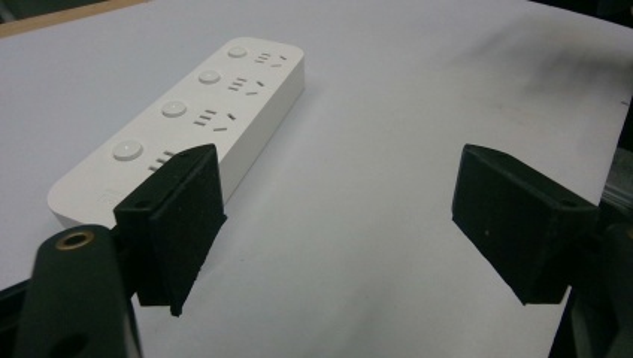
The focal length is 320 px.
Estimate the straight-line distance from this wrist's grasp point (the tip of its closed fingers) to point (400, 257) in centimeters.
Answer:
7.2

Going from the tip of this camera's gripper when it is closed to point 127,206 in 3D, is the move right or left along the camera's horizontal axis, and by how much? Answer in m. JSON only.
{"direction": "left", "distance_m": 0.053}

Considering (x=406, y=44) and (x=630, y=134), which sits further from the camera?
(x=406, y=44)

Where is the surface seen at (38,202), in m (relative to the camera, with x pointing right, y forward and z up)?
(-0.159, 0.184, -0.014)

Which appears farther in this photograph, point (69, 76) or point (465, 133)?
point (69, 76)

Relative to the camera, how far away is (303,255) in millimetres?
166

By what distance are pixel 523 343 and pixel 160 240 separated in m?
0.151

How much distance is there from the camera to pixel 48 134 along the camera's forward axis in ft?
0.742

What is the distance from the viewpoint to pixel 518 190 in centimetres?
7.9

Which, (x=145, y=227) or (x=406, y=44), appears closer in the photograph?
(x=145, y=227)

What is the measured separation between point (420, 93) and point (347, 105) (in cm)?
7.0

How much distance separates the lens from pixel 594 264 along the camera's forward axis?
0.065 meters

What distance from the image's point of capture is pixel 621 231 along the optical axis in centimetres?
6.5

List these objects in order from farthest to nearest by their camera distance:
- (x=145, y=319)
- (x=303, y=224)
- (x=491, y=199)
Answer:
1. (x=303, y=224)
2. (x=145, y=319)
3. (x=491, y=199)

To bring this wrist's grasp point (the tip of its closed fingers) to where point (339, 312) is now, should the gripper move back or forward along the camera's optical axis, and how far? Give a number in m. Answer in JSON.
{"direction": "forward", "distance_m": 0.032}

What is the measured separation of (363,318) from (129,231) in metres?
0.108

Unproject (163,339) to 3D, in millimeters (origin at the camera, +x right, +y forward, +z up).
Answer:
(-64, 135, -68)

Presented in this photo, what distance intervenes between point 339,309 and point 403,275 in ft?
0.122

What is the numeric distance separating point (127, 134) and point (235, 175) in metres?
0.064

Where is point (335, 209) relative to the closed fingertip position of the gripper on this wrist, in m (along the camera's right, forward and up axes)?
(0.001, 0.075, -0.011)

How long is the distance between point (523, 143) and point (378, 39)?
0.198 metres

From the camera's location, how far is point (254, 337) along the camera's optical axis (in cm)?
13.6

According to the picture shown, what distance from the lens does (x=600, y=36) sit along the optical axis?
388mm

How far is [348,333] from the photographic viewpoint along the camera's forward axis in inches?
5.46

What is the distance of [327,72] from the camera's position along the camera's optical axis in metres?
0.305

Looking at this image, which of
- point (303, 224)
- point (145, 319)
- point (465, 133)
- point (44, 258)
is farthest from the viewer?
point (465, 133)

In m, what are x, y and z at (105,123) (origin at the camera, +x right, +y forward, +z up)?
(-0.155, 0.237, 0.041)
